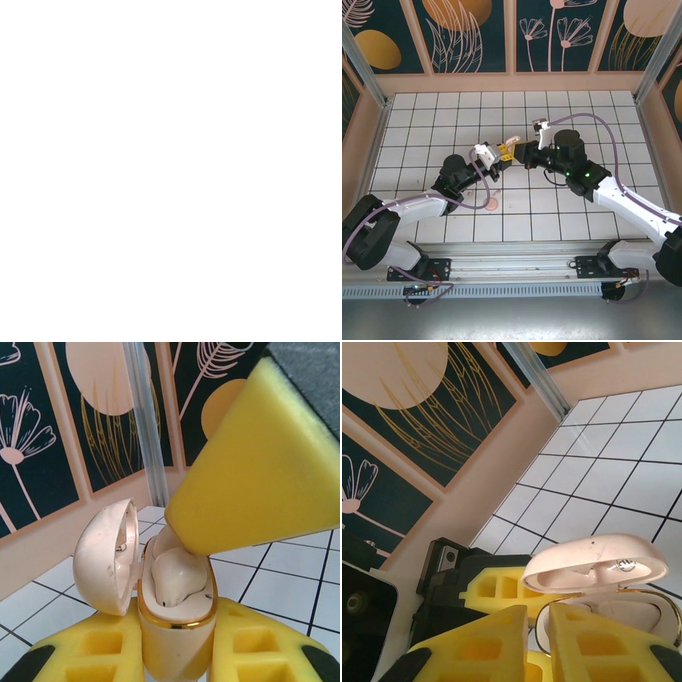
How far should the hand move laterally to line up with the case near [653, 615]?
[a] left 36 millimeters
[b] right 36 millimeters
[b] right 36 millimeters
